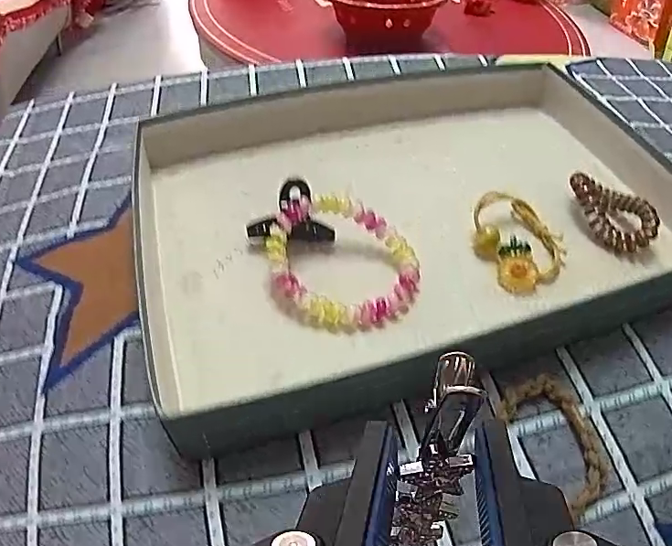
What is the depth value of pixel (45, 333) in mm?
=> 254 mm
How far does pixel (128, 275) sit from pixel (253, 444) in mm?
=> 122 mm
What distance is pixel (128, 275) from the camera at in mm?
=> 280 mm
